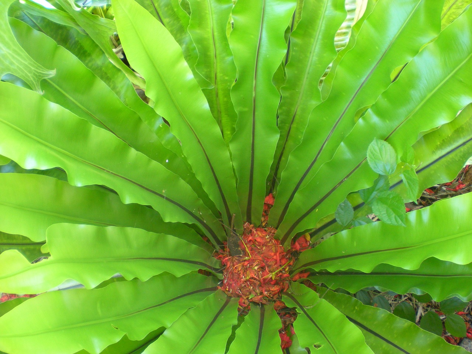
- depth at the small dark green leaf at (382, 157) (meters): 0.866
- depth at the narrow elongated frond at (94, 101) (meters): 0.990
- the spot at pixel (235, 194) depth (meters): 1.124
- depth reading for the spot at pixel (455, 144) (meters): 0.978
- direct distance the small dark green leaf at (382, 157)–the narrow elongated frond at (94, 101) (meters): 0.588
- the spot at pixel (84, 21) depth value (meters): 1.069
